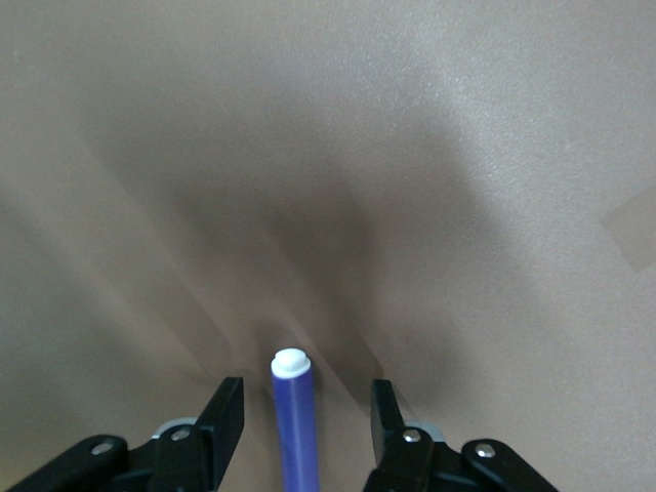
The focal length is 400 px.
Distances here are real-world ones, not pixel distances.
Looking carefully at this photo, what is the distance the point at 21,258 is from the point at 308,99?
0.131 m

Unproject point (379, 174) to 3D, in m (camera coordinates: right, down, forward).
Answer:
(0.016, -0.025, 0.131)

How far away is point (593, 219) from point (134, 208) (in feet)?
0.516

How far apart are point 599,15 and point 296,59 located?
0.088m

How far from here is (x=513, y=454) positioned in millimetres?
105

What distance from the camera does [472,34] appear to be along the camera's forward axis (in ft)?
0.382

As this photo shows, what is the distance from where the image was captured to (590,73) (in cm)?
11.5

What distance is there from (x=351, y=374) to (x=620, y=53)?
0.134 m

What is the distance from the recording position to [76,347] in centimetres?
16.5

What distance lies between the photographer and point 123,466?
10.6 cm

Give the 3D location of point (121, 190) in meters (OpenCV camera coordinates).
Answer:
(-0.076, -0.022, 0.144)

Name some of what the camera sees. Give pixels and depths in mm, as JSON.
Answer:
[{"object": "pen", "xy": [296, 419], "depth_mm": 150}]

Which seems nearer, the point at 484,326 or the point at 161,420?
the point at 484,326

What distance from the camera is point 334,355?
15.0 centimetres

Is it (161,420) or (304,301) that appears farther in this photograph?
(161,420)

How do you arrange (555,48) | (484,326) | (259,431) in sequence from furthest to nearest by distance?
(259,431), (484,326), (555,48)

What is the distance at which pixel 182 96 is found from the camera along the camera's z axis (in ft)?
0.434

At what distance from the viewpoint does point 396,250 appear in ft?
0.449
